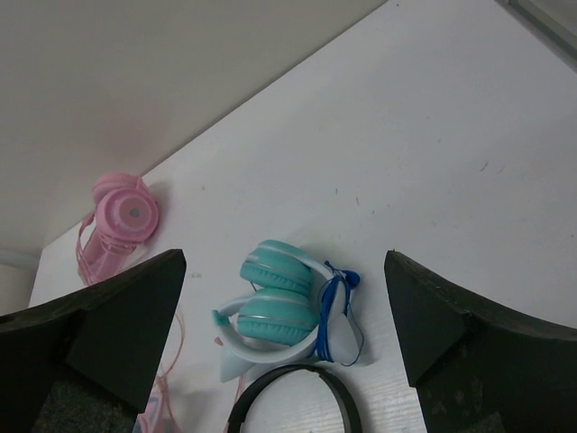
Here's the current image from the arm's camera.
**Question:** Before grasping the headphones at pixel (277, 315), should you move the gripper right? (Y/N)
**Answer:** N.

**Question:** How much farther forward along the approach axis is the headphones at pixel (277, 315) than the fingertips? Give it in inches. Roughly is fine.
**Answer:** 3 in.

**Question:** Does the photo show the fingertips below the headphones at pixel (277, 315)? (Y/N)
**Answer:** N.

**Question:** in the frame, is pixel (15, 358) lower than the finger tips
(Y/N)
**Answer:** Y.

